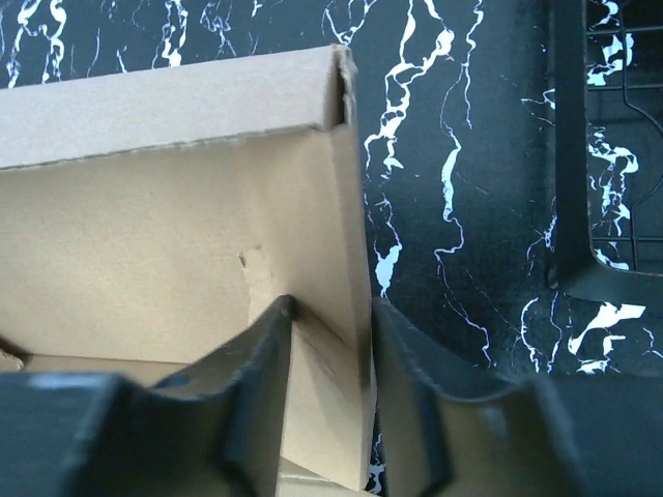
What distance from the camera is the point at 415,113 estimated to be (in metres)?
0.271

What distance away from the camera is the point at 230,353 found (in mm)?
92

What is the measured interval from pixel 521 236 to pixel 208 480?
8.67 inches

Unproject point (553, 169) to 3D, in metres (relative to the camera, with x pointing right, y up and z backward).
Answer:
(0.130, 0.050, -0.240)

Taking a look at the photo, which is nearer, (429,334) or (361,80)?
(429,334)

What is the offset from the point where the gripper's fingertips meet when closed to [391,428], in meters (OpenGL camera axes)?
(0.016, -0.025, 0.046)

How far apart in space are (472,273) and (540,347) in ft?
0.174

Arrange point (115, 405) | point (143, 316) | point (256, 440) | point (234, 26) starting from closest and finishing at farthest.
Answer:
point (115, 405) < point (256, 440) < point (143, 316) < point (234, 26)

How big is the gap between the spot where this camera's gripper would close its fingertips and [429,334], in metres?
0.107

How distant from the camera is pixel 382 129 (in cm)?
27.4

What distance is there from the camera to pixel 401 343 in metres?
0.098

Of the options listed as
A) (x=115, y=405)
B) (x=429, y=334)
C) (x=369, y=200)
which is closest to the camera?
(x=115, y=405)

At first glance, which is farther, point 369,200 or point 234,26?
point 234,26

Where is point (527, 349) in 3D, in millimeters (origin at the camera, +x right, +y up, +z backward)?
(105, -53, -220)

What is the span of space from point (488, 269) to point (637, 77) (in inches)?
5.78

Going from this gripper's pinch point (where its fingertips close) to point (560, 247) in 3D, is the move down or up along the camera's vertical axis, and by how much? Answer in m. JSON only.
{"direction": "up", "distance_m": 0.022}

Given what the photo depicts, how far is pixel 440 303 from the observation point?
23.8cm

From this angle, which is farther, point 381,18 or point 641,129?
point 381,18

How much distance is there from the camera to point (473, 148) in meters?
0.255

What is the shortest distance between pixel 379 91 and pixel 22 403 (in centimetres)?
28.4

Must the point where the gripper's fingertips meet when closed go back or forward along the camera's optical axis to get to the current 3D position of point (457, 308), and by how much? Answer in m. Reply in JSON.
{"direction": "forward", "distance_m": 0.086}

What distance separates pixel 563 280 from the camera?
193mm

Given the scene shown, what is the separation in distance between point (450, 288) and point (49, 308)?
0.745 feet

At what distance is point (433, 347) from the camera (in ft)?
0.314

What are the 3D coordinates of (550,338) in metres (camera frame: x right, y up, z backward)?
(0.117, -0.046, -0.219)

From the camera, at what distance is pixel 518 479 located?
4.0 centimetres
